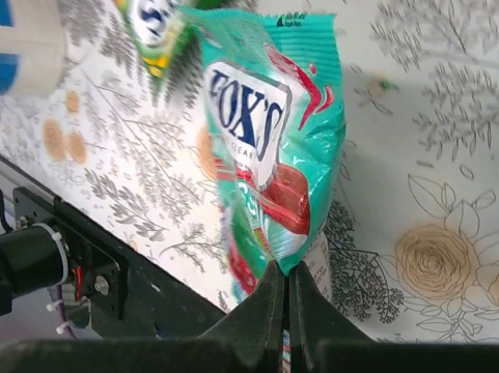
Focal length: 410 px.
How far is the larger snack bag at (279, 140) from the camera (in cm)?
11.5
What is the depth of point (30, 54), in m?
0.31
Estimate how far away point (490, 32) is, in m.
0.16
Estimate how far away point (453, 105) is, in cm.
17.6
